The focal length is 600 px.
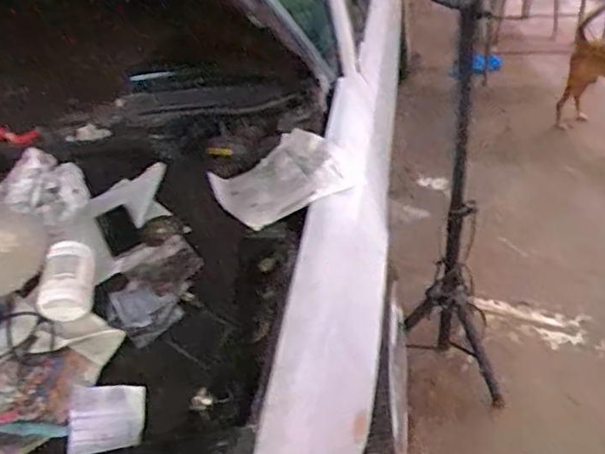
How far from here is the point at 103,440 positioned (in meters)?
1.073

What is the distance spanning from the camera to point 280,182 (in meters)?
1.429

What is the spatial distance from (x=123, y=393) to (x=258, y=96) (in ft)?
2.859

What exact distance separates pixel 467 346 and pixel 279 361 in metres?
1.172

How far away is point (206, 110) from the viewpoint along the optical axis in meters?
1.619

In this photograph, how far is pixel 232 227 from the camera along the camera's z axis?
133.5 centimetres

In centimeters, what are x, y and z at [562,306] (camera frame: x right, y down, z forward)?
(90.7, 27.8, 212.9)

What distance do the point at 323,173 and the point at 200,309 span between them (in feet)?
1.387

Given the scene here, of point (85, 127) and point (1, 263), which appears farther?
point (85, 127)

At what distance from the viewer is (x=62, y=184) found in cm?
131.2

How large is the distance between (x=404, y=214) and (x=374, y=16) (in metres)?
1.139

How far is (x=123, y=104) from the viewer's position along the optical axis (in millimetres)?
1554

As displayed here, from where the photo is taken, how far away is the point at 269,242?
1300 mm

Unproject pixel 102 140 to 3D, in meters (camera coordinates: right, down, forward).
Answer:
(-0.559, -0.241, 1.646)

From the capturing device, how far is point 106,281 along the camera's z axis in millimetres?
1202

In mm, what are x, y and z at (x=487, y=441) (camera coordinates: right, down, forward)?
(543, 632, 1783)

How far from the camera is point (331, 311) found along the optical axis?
118.0cm

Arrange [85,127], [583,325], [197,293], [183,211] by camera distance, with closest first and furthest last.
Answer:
[197,293] < [183,211] < [85,127] < [583,325]

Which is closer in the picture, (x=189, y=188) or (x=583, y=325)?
(x=189, y=188)

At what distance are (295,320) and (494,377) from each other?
3.543ft

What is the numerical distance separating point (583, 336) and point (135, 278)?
154.6cm

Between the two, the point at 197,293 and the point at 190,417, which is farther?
the point at 197,293

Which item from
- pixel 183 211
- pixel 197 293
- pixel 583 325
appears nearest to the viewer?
pixel 197 293
